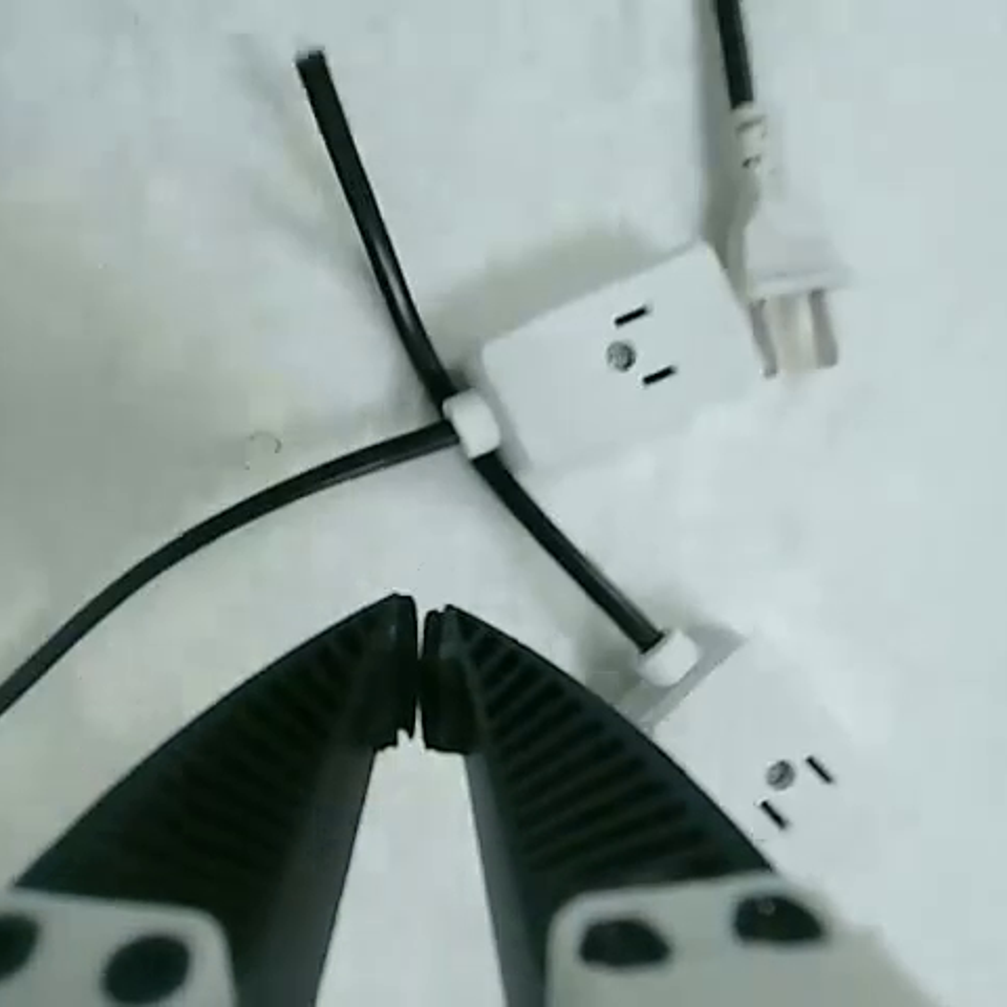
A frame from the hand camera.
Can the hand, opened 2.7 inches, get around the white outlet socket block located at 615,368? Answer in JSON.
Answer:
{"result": true}
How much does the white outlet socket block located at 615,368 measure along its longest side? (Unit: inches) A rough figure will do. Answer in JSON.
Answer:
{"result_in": 2}
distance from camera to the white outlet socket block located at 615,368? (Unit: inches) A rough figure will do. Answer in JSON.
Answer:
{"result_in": 7}
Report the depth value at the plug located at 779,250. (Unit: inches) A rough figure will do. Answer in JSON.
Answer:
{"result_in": 7}
